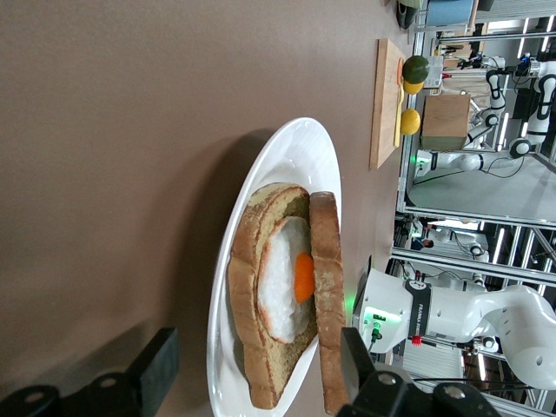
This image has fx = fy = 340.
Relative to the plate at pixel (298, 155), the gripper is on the left.
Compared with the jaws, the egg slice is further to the right in the image.
